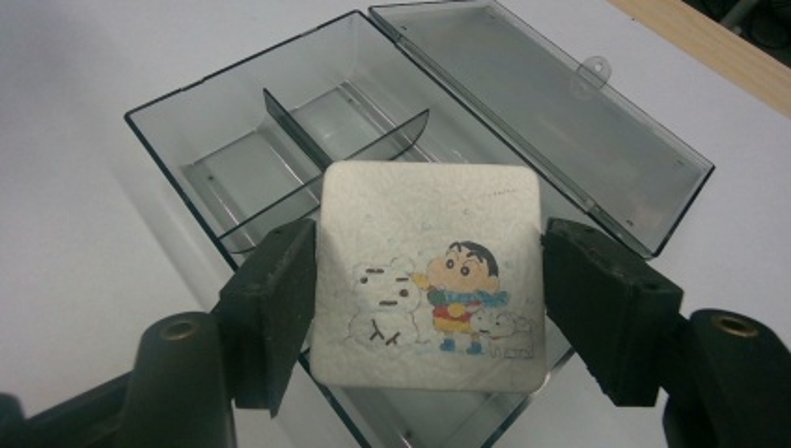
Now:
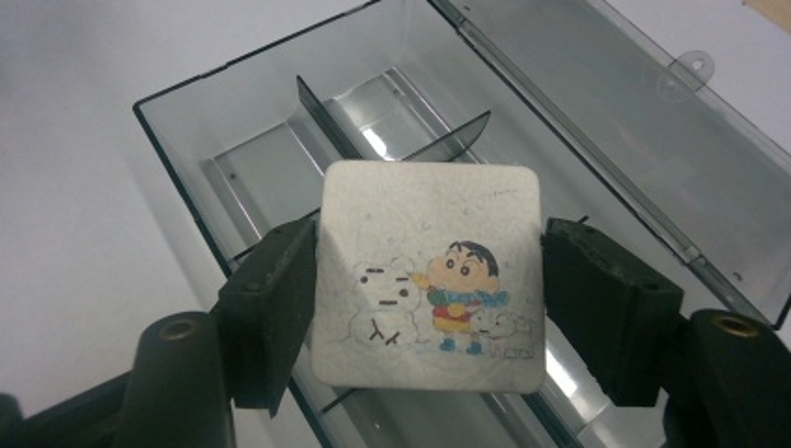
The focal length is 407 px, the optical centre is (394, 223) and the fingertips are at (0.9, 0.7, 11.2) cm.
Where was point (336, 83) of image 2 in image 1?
[297, 95]
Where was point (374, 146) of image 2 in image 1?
[335, 147]
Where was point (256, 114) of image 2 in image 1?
[229, 124]
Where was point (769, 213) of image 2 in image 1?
[660, 179]
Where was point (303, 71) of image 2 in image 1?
[268, 85]
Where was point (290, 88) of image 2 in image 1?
[257, 100]
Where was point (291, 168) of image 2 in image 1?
[264, 170]
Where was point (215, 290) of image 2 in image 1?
[213, 289]
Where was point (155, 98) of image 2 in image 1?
[142, 108]
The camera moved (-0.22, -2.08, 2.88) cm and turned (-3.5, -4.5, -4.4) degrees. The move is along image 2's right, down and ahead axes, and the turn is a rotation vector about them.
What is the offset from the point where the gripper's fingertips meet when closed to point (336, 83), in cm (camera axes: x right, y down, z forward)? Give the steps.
In image 1: (297, 95)
Lens distortion: small
Without the rotation = (297, 95) rotated by (3.5, 4.5, 4.4) degrees = (340, 63)
Shift in y = 63 - 83 = -20 px
Pixels from centre = 63 - 223 = -160 px
Depth = (focal length × move down - pixels from centre × move ahead) / shift = (407 × (-2.08) - (-160) × 2.88) / (-20) = (-846.56 - (-460.8)) / (-20) = -385.76 / (-20) = 19.3 cm
Right of the camera = (x - centre x) × depth / focal length = (336 - 394) × 19.3 / 407 = -2.8 cm
Down from the camera = (y - centre y) × depth / focal length = (83 - 223) × 19.3 / 407 = -6.6 cm
From the fingertips = (right, down, depth) - fingertips = (-2.8, -6.6, 19.3) - (0.9, 0.7, 11.2) = (-3.7, -7.3, 8.1) cm
Is that point where the fingertips would close? no
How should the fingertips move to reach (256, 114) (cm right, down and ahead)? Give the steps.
In image 1: (229, 124)
Lens distortion: small
Without the rotation = (229, 124) rotated by (3.5, 4.5, 4.4) degrees = (271, 89)
Shift in y = 89 - 114 = -25 px
Pixels from centre = 89 - 223 = -134 px
Depth = (focal length × move down - pixels from centre × move ahead) / shift = (407 × (-2.08) - (-134) × 2.88) / (-25) = (-846.56 - (-385.92)) / (-25) = -460.64 / (-25) = 18.4 cm
Right of the camera = (x - centre x) × depth / focal length = (256 - 394) × 18.4 / 407 = -6.2 cm
Down from the camera = (y - centre y) × depth / focal length = (114 - 223) × 18.4 / 407 = -4.9 cm
From the fingertips = (right, down, depth) - fingertips = (-6.2, -4.9, 18.4) - (0.9, 0.7, 11.2) = (-7.1, -5.6, 7.2) cm
Is that point where the fingertips would close? no
